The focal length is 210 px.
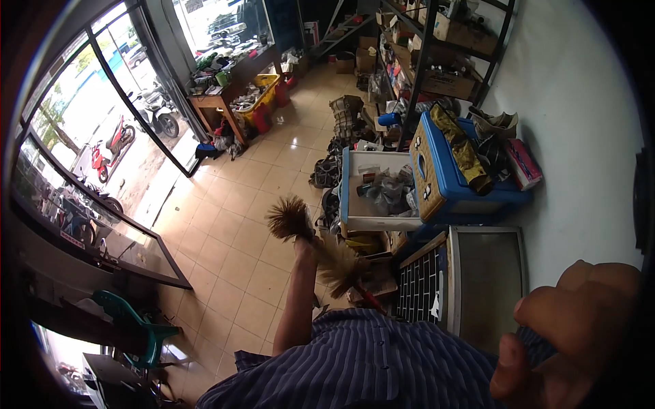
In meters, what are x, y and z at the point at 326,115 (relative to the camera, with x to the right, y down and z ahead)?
(-0.059, -1.053, 2.429)

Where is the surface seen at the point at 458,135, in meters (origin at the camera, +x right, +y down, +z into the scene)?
(0.446, -0.229, 0.617)

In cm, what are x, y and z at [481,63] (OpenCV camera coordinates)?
(94.1, -86.6, 84.3)

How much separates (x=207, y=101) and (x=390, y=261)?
220.1cm

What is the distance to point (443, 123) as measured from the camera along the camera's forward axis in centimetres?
66.3

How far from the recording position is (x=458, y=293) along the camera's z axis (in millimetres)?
540

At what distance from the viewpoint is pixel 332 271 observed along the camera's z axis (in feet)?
1.66

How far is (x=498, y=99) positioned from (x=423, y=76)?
43.8 centimetres

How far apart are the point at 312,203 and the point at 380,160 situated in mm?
969

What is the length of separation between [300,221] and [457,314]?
580mm

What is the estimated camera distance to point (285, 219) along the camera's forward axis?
59.0cm

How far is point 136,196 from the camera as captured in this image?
2.72 meters

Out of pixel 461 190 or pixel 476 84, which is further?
pixel 476 84

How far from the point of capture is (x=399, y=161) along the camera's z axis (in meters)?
1.07

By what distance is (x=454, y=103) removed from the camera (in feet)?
3.88

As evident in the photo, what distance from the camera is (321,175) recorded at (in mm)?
1915

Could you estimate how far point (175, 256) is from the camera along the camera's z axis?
1741 millimetres

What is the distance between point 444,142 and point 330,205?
1.10 metres

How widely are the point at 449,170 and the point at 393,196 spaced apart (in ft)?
1.24
